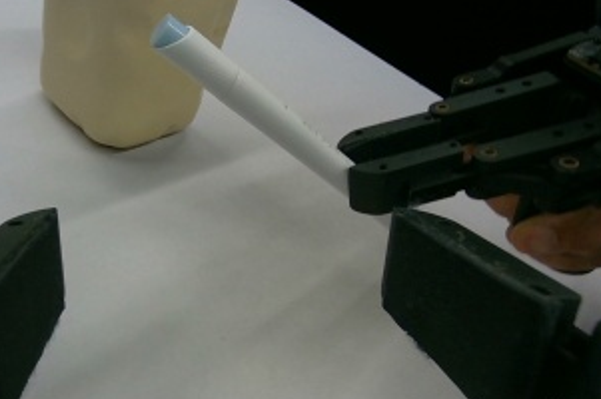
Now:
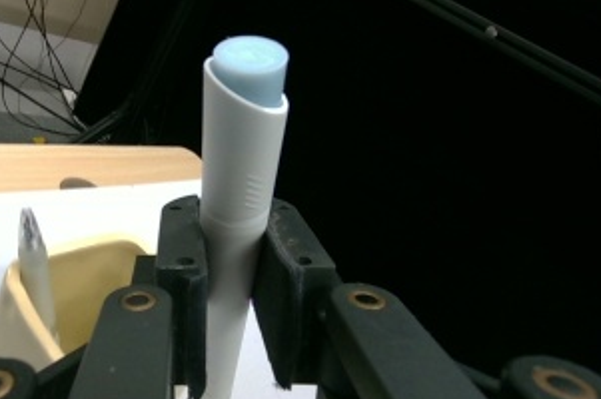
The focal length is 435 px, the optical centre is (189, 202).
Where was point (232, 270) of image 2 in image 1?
moved
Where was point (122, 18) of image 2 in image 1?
out of view
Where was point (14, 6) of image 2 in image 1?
out of view
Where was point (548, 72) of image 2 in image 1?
out of view
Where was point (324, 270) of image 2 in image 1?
on the gripper
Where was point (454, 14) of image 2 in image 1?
out of view
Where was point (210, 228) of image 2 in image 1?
on the gripper
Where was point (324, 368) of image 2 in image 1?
on the gripper
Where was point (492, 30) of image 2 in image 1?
out of view
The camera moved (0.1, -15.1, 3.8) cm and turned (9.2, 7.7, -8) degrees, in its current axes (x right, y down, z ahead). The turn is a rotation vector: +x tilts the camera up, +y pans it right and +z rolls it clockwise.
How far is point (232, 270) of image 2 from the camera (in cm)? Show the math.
Match in image 1: it moved, so can't triangulate
Estimated depth ≈ 9.6 cm
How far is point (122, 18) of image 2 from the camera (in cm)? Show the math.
Match in image 1: out of view, so can't triangulate
Estimated depth ≈ 137.6 cm
